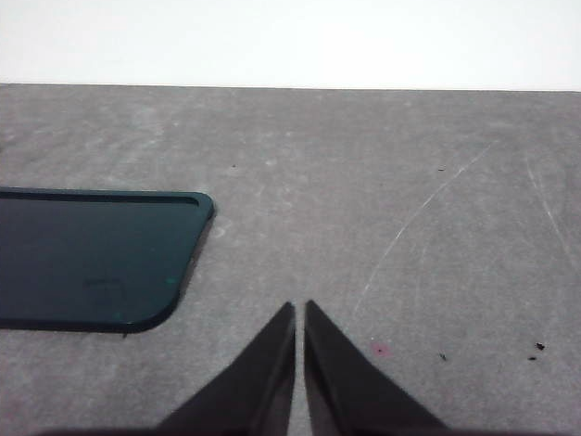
How much distance separates the camera from the surface at [458, 309]? (in inches)

The depth is 11.0 in.

How much distance separates the camera from the surface at [133, 17]? (in inches)

The depth is 25.2 in.

How much distance separates the camera from the surface at [469, 187]? (in inches)

The depth is 16.4 in.

How much distance separates the camera from the surface at [399, 261]? (in inches)

The depth is 12.7 in.

